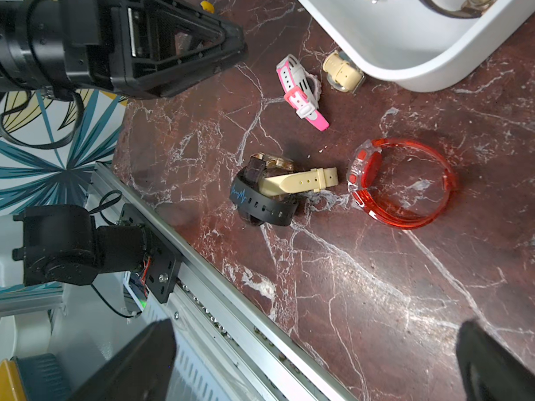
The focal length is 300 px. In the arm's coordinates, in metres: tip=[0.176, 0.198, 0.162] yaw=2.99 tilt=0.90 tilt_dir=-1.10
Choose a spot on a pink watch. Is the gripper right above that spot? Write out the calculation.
Pink watch: at (300, 97)
Spot straight below the gripper: (437, 283)
Offset right in the image ≈ -0.097 m
Offset up in the image ≈ 0.147 m
Image right, in the arm's axes = (cos(yaw), sin(yaw)) = (cos(2.99), sin(2.99)) = (-0.989, 0.151)
Image up, in the arm's axes = (-sin(yaw), cos(yaw)) = (-0.151, -0.989)
Move = offset right × image right + offset up × image up = -0.097 × (-0.989, 0.151) + 0.147 × (-0.151, -0.989) = (0.074, -0.160) m
Goal = tip + move = (0.176, 0.198) + (0.074, -0.160) = (0.250, 0.038) m
Distance to move = √(0.074² + (-0.160)²) = 0.176 m
Lined up (within 0.02 m)? 0.176 ≥ 0.02, so no
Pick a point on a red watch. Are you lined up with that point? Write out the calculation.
Red watch: at (366, 163)
Spot straight below the gripper: (437, 283)
Offset right in the image ≈ -0.036 m
Offset up in the image ≈ 0.082 m
Image right, in the arm's axes = (cos(yaw), sin(yaw)) = (cos(2.99), sin(2.99)) = (-0.989, 0.151)
Image up, in the arm's axes = (-sin(yaw), cos(yaw)) = (-0.151, -0.989)
Move = offset right × image right + offset up × image up = -0.036 × (-0.989, 0.151) + 0.082 × (-0.151, -0.989) = (0.023, -0.087) m
Goal = tip + move = (0.176, 0.198) + (0.023, -0.087) = (0.199, 0.111) m
Distance to move = √(0.023² + (-0.087)²) = 0.090 m
Lined up (within 0.02 m)? 0.090 ≥ 0.02, so no
